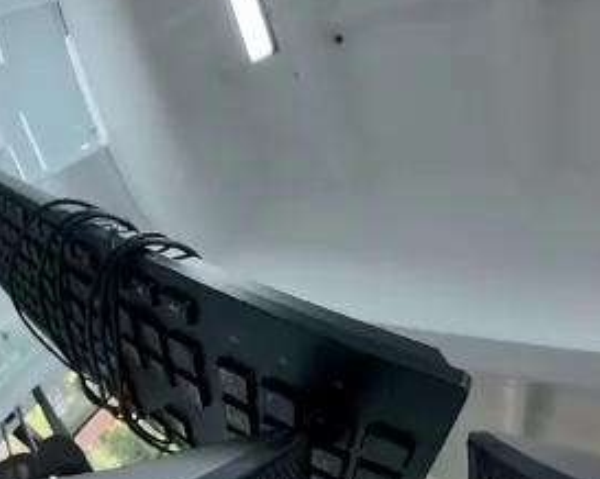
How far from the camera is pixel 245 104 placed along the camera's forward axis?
8.908ft

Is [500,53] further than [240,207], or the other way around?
[240,207]

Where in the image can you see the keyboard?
(185, 328)

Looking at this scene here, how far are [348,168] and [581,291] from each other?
6.136 ft

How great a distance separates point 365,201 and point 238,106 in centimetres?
134.8

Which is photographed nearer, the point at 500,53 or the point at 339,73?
the point at 500,53

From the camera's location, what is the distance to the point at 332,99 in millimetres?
2324

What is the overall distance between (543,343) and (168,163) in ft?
8.416

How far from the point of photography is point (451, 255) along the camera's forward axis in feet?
4.745

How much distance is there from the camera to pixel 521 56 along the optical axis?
4.919 ft

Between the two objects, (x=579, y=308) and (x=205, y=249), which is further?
(x=205, y=249)

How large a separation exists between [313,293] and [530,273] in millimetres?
1001

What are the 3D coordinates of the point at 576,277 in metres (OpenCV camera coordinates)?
(1.082, 0.138, 1.006)

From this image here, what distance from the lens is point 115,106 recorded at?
2162 millimetres

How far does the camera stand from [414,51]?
6.073 feet

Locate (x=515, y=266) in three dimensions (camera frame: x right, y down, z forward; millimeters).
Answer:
(907, 107, 1204)

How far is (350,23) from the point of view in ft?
6.470

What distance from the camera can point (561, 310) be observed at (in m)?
0.921
